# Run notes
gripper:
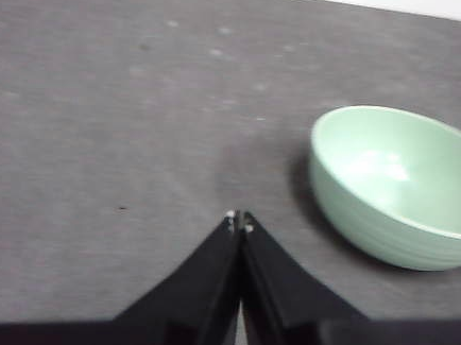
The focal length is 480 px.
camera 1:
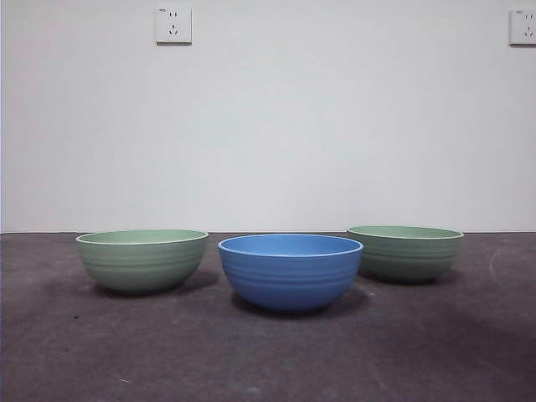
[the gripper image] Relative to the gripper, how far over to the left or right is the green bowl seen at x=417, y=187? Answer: Right 0.135 m
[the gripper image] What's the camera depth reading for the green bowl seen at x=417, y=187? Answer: 0.365 m
